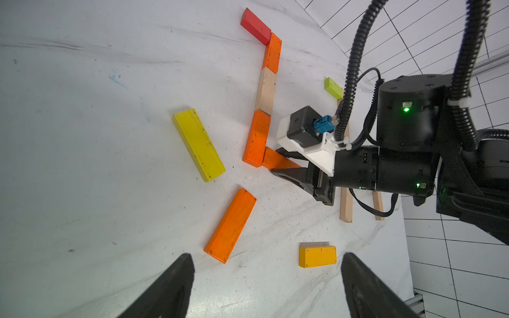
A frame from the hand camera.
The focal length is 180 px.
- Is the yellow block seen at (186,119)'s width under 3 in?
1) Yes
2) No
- 1
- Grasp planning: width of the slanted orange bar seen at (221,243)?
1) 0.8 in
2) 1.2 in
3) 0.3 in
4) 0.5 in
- 2
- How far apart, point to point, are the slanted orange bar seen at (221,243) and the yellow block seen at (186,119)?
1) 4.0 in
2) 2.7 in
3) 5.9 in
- 3
